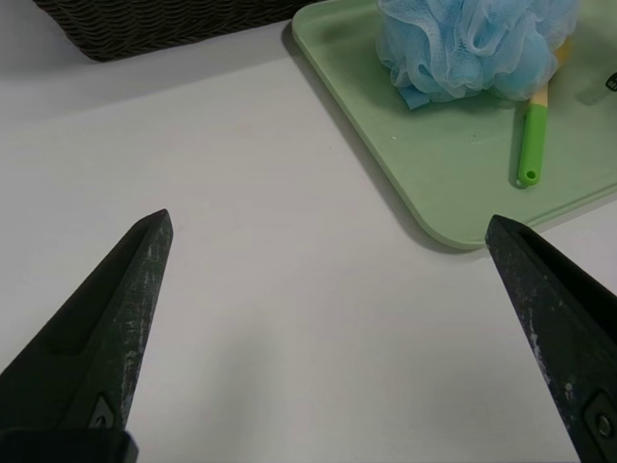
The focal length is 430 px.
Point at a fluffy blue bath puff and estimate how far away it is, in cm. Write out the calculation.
Position in the image: (461, 47)
Edge pixels: (378, 54), (552, 54)
Span in pixels = 552 - 378 = 174 px
True span: about 12.2 cm
Distance from the camera = focal length * true span / span in pixels = 430 * 12.2 / 174 = 30.1 cm
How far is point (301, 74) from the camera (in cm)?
35.2
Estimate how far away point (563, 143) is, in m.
0.322
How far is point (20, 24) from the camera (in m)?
0.370
